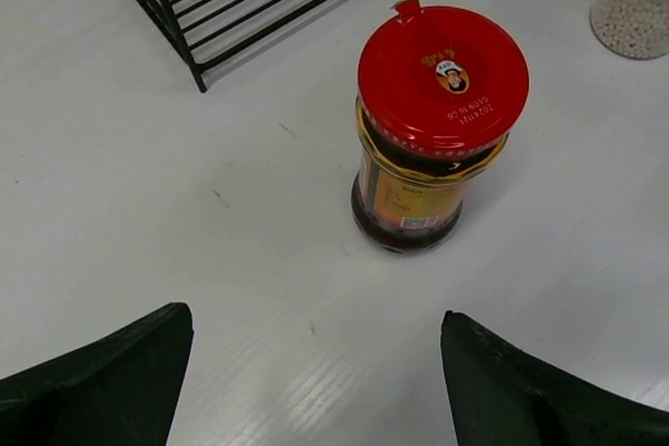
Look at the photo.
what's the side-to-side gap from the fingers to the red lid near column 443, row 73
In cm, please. Roughly 4.7 centimeters to the right for the red lid near column 443, row 73.
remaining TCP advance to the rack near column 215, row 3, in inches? 11.8 inches forward.
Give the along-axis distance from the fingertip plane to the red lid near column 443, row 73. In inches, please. 3.7 inches along the approach axis.
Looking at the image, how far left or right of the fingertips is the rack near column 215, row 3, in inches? I'd say 3.3 inches to the left.
